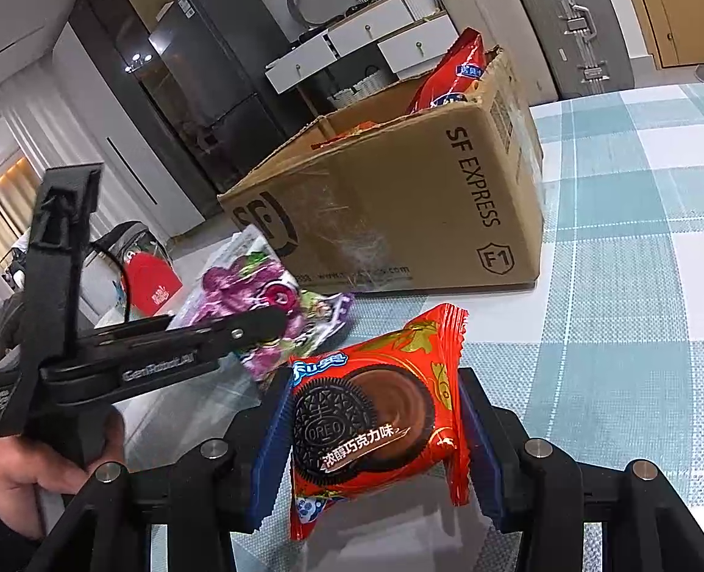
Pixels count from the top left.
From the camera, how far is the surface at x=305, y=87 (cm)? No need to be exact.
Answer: 206 centimetres
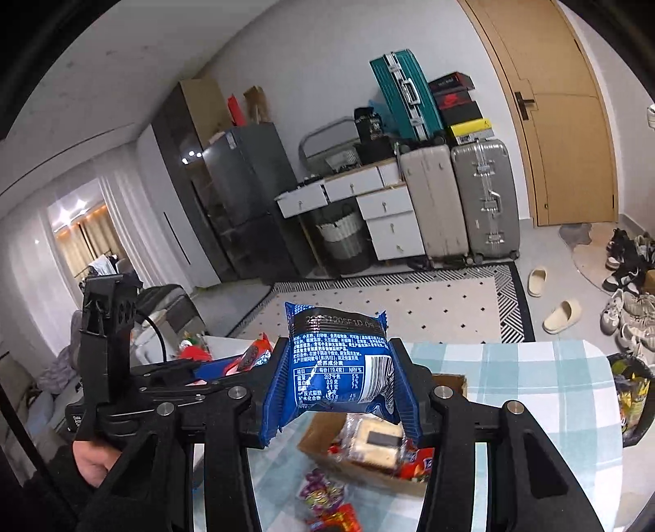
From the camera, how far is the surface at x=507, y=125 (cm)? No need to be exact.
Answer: 136 centimetres
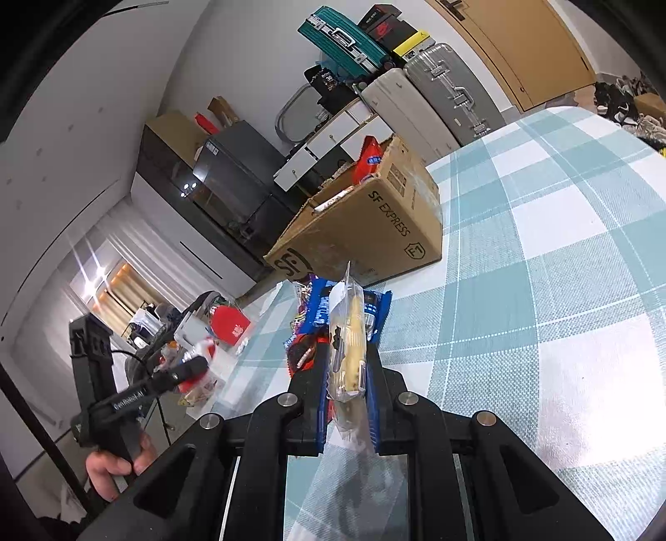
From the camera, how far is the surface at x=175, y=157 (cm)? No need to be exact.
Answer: 222 centimetres
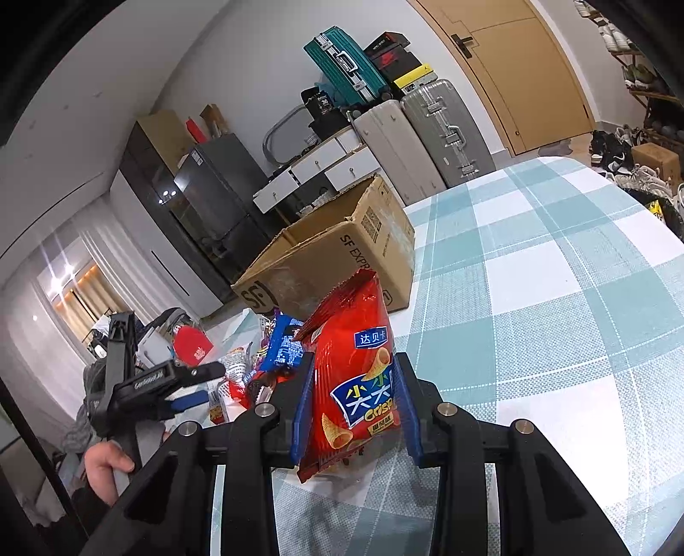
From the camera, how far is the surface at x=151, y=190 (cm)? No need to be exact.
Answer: 232 centimetres
